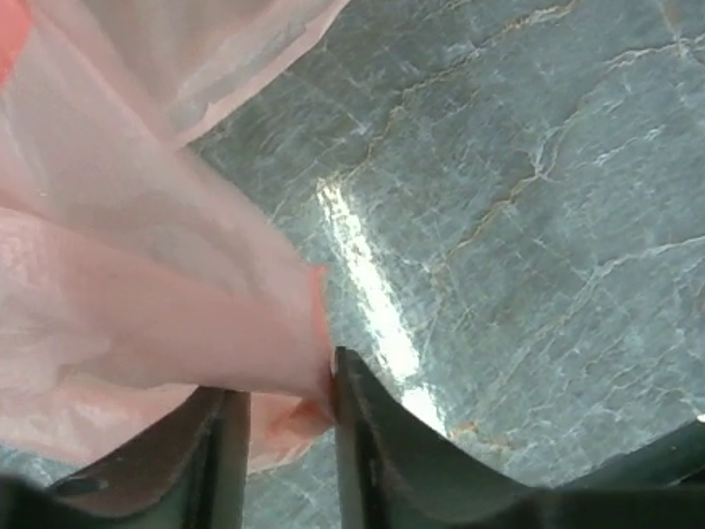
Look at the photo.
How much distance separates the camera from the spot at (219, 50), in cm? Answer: 19.8 cm.
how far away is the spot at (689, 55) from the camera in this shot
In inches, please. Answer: 9.5 in.
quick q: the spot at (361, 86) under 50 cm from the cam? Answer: Yes.
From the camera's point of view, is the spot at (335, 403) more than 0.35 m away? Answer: No.
